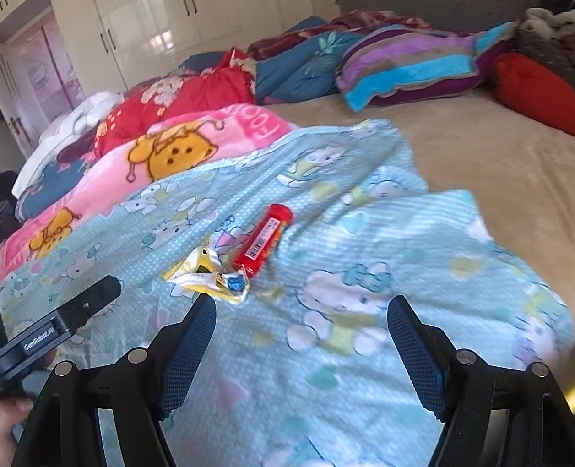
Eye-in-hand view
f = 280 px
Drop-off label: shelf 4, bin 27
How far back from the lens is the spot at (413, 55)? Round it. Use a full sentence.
The photo places the spot at (413, 55) at a depth of 51 centimeters.
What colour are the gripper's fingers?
The gripper's fingers are black.
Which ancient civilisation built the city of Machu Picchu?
Machu Picchu was built by the Inca.
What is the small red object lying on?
The light blue blanket
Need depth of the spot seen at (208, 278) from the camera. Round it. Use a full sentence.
The spot seen at (208, 278) has a depth from the camera of 29 centimeters.
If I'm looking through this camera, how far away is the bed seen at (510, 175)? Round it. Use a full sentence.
The camera sees the bed seen at (510, 175) at a depth of 32 centimeters.
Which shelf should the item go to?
Shelf 4
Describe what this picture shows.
A robot gripper is held over a patterned blanket with a small red object and a crumpled yellow, white and black item on it, with more colourful fabrics piled behind.
